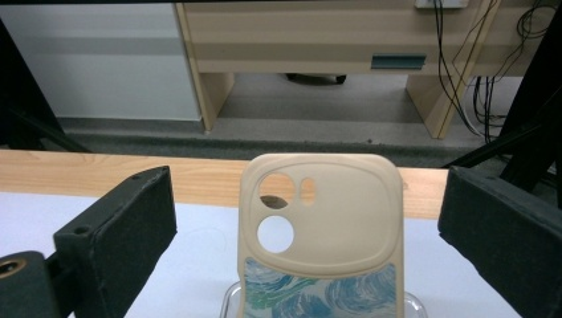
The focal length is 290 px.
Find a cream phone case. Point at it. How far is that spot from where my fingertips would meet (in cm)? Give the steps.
Where the fingertips would meet: pixel (303, 175), depth ~ 11.2 cm
Cream phone case: pixel (333, 277), depth ~ 13.9 cm
Forward = object depth - fingertip depth = 13.9 - 11.2 = 2.7 cm
Right of the fingertips ~ 1.7 cm
Down from the fingertips ~ 5.1 cm
Distance = sqrt(forward**2 + right**2 + down**2) = sqrt(2.7**2 + 1.7**2 + 5.1**2) = 6.0 cm
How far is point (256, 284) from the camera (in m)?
0.142
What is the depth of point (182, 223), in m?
0.276
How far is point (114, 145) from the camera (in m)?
1.485
